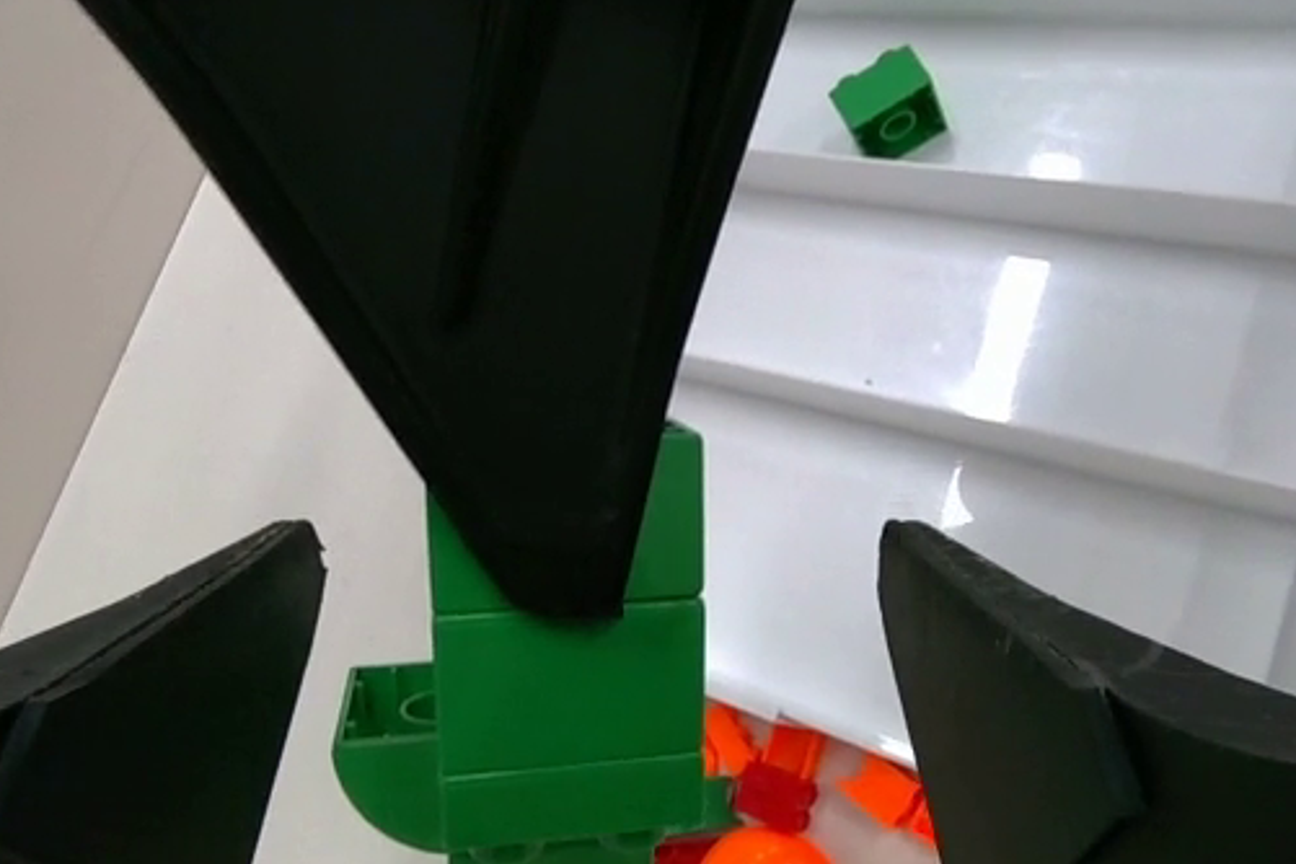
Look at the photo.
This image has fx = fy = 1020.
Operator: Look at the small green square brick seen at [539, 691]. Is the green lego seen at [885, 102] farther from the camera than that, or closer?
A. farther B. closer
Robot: A
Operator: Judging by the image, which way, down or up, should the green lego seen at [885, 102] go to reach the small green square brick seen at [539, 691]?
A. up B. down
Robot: B
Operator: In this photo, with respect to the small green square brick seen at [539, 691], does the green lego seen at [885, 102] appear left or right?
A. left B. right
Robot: B
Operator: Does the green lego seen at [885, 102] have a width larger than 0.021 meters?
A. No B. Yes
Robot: B
